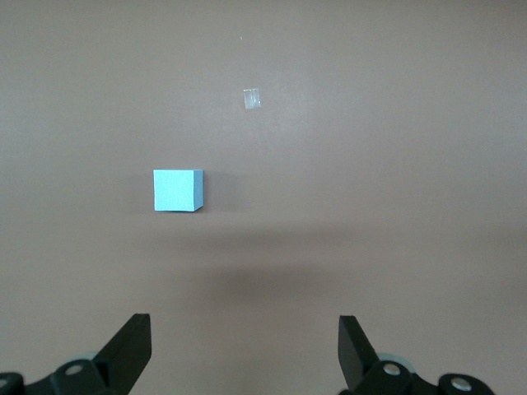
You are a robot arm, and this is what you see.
the blue block at (178,188) breadth (inches) = 3
